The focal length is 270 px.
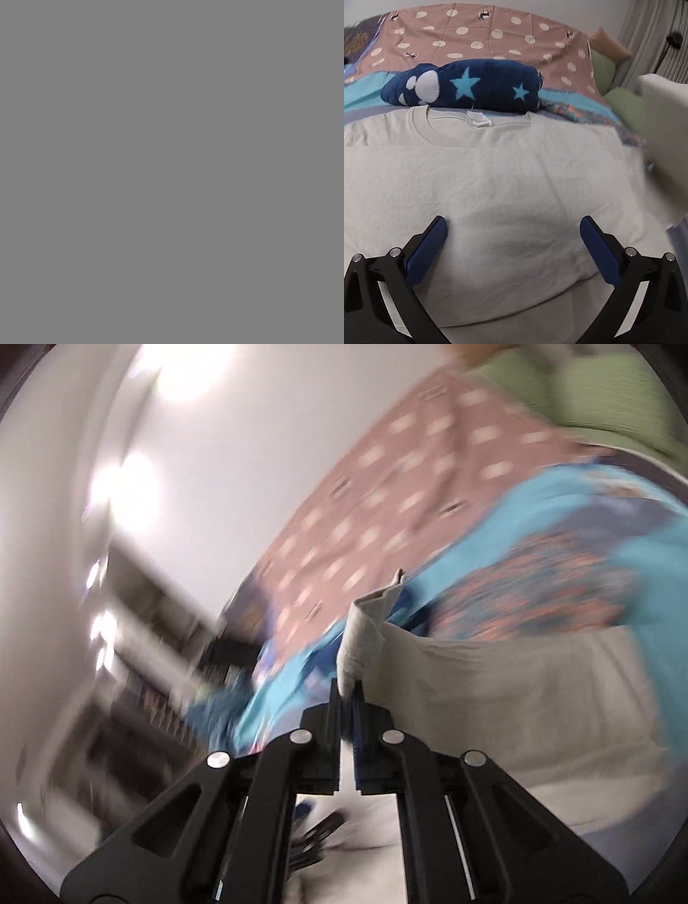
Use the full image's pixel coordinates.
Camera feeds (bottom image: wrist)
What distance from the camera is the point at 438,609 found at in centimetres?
43.2

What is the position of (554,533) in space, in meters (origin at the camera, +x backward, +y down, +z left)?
(-0.266, -0.116, -0.289)

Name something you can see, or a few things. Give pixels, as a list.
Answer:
- T-shirt (495,688)

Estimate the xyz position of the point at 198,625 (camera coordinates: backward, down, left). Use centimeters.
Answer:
(-388.4, 14.5, 240.4)

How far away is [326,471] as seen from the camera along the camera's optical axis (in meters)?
1.144

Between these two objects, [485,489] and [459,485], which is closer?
[485,489]

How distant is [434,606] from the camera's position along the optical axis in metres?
0.457

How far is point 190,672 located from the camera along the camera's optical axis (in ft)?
9.468

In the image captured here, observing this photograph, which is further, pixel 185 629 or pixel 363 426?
pixel 185 629

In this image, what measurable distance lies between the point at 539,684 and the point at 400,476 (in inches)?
36.86

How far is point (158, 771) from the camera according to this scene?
317.2 cm

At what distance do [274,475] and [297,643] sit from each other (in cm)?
87.9

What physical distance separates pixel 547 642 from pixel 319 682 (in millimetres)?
422

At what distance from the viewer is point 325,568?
1106 millimetres

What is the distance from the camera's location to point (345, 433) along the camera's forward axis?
1022mm

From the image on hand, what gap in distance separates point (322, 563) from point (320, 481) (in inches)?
16.19

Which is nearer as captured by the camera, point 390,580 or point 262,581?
point 390,580

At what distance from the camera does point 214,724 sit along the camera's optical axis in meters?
1.016
